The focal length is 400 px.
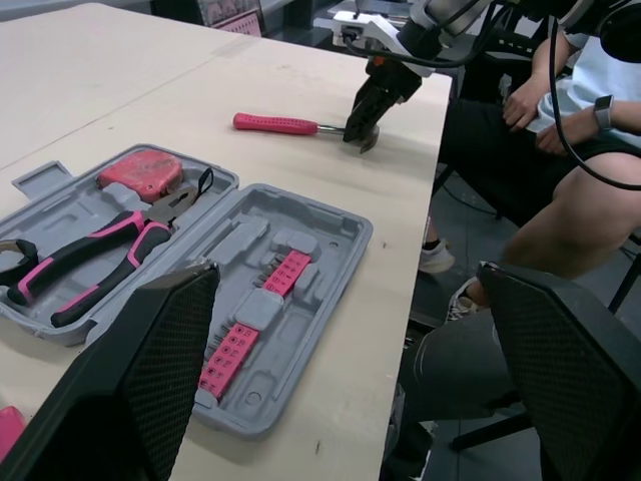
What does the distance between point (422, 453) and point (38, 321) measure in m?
0.52

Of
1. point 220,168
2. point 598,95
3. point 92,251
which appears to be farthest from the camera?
point 598,95

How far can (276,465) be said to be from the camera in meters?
0.20

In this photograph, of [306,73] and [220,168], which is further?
[306,73]

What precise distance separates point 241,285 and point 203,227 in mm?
61

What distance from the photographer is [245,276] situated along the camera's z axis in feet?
0.91

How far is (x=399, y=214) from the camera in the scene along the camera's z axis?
367 mm

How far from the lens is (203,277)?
0.300 ft

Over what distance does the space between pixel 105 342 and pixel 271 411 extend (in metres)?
0.16

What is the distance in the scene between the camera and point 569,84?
89.9cm

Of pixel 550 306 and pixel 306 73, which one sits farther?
pixel 306 73

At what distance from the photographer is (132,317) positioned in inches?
2.65

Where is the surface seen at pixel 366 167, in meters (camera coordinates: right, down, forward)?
(0.052, -0.078, 0.427)

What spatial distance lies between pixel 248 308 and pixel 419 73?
0.30 meters

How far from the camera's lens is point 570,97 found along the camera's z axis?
0.90 meters

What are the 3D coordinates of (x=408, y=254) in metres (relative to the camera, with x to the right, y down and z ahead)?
(0.075, 0.012, 0.326)

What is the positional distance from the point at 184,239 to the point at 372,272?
5.62 inches

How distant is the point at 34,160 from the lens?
39.4cm

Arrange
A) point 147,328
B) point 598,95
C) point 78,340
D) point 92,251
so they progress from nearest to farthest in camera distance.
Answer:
point 147,328 < point 78,340 < point 92,251 < point 598,95

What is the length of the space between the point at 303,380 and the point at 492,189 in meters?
0.92

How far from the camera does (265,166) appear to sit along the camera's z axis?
413 mm

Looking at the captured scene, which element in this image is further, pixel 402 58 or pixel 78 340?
pixel 402 58

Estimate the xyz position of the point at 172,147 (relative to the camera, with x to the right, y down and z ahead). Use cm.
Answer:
(-15.7, -10.0, 42.8)
